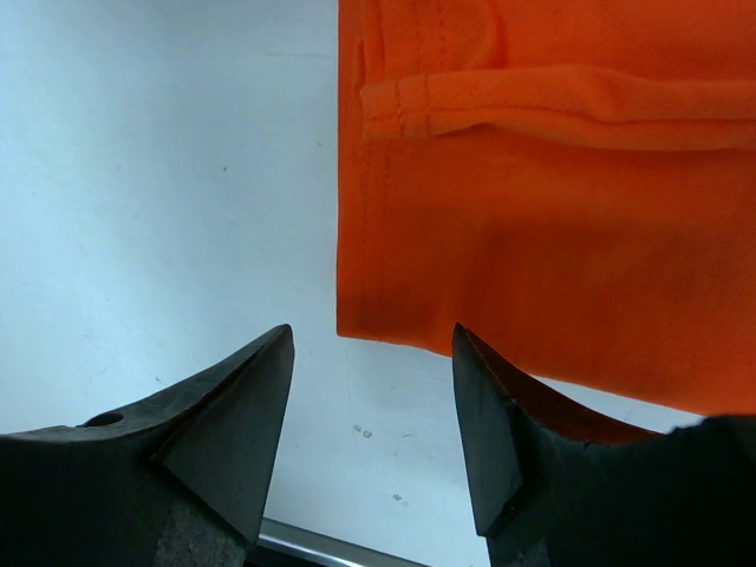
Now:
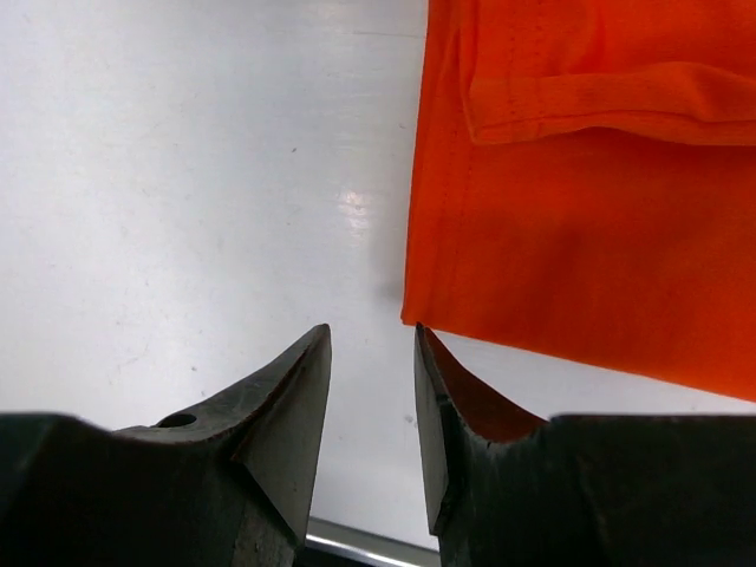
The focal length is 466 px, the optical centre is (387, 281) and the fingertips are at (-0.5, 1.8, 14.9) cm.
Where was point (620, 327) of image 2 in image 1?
[548, 336]
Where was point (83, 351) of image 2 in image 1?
[58, 363]
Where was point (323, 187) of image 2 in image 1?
[255, 204]
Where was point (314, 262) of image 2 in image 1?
[255, 276]
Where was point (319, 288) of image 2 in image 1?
[261, 301]
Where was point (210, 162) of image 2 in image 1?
[152, 182]
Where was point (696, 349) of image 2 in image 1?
[623, 357]
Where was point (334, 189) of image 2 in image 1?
[266, 206]
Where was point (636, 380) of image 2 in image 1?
[571, 389]
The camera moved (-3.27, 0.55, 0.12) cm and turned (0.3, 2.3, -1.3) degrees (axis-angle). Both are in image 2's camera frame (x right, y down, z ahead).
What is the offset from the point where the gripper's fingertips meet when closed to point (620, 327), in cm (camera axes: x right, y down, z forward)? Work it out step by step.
Same point in image 1: (548, 336)
Lens distortion: small
With the camera's turn undone = (548, 336) rotated by (-0.3, -2.3, 1.3) degrees = (526, 341)
Disparity in x = 526 − 620 = -94 px
Pixels from centre = 526 − 387 = 139 px
Depth = (focal length × move right − pixels from centre × move ahead) / disparity = (466 × (-3.27) − 139 × 0.12) / (-94) = (-1523.82 − 16.68) / (-94) = -1540.5 / (-94) = 16.4 cm
Right of the camera = (x − centre x) × depth / focal length = (620 − 387) × 16.4 / 466 = 8.2 cm
Down from the camera = (y − centre y) × depth / focal length = (327 − 281) × 16.4 / 466 = 1.6 cm
Offset = (right, down, depth) − fingertips = (8.2, 1.6, 16.4) − (-0.5, 1.8, 14.9) = (8.7, -0.2, 1.5) cm
Between the fingers? no
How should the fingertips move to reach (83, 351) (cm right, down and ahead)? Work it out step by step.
Same point in image 1: (58, 363)
Lens distortion: small
With the camera's turn undone = (58, 363) rotated by (-0.3, -2.3, 1.3) degrees = (27, 360)
Disparity in x = 27 − 83 = -56 px
Pixels from centre = 27 − 387 = -360 px
Depth = (focal length × move right − pixels from centre × move ahead) / disparity = (466 × (-3.27) − (-360) × 0.12) / (-56) = (-1523.82 − (-43.2)) / (-56) = -1480.62 / (-56) = 26.4 cm
Right of the camera ≈ -17.5 cm
Down from the camera ≈ 4.0 cm
Offset = (right, down, depth) − fingertips = (-17.5, 4.0, 26.4) − (-0.5, 1.8, 14.9) = (-17.0, 2.2, 11.5) cm
Between the fingers? no
